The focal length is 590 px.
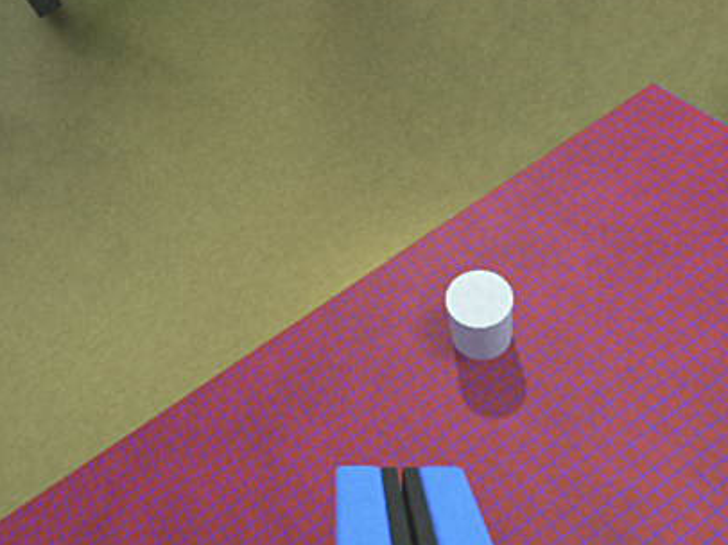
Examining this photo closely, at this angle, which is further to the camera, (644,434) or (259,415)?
(259,415)

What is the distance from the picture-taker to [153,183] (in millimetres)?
1721

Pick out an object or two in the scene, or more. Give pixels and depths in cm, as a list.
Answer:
- cylinder (479,314): 41.3 cm

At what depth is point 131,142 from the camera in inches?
72.45

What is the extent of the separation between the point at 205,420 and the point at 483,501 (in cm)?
22.1

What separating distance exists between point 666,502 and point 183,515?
0.33 meters

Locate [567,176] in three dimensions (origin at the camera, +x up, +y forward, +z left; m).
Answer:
(0.083, 0.527, -0.176)

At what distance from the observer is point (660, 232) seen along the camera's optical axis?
0.48m

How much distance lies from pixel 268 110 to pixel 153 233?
1.691ft

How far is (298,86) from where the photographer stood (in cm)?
181.6

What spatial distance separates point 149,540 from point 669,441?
0.37m

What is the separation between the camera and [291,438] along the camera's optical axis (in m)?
0.45

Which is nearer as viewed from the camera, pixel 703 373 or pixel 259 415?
pixel 703 373

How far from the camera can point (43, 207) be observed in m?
1.76

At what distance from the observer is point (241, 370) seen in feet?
1.60

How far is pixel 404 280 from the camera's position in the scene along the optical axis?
504 mm

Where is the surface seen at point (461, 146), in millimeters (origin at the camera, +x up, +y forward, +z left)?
(328, 1561, -252)
